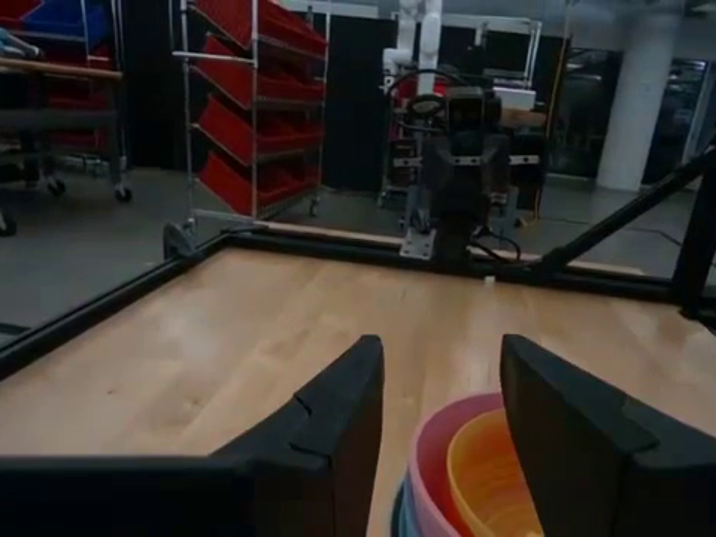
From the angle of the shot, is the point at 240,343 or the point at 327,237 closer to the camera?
the point at 240,343

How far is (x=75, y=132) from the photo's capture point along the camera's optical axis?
4154 mm

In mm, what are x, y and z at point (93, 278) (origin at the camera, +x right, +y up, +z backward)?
(-1359, -51, -2614)

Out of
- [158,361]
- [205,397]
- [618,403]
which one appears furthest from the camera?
[158,361]

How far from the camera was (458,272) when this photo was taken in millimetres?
776

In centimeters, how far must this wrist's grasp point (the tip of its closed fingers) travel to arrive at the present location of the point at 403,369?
38.5

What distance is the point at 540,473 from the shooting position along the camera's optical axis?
0.081 meters

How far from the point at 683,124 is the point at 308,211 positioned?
13.567ft

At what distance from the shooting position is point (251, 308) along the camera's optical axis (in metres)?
0.602

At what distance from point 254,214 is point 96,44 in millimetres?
2366

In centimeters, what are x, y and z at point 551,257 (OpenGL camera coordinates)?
(31.2, 1.8, -75.5)

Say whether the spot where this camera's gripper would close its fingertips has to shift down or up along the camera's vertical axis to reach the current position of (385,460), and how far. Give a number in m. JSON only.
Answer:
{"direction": "down", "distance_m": 0.122}

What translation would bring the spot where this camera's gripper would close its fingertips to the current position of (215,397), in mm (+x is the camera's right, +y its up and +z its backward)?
(-141, -90, -315)

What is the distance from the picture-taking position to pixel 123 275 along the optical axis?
8.734 ft

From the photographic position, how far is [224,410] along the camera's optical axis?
15.93 inches

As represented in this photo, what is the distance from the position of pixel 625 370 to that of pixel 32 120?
4.048 metres

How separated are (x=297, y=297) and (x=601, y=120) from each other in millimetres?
5488

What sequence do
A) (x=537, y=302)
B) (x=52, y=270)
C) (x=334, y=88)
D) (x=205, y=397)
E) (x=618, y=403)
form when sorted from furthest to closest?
(x=334, y=88)
(x=52, y=270)
(x=537, y=302)
(x=205, y=397)
(x=618, y=403)

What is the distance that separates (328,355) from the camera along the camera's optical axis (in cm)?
50.3

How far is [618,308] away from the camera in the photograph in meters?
0.688

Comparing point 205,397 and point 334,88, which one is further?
point 334,88

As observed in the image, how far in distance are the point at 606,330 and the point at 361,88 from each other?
173.83 inches

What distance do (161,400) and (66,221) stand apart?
12.095 ft

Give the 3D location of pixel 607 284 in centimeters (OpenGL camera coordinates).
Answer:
(40.2, -2.5, -74.2)

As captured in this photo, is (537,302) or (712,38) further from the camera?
(712,38)

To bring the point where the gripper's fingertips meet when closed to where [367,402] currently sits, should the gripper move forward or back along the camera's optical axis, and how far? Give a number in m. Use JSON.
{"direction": "back", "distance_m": 0.029}

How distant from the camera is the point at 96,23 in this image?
169.12 inches
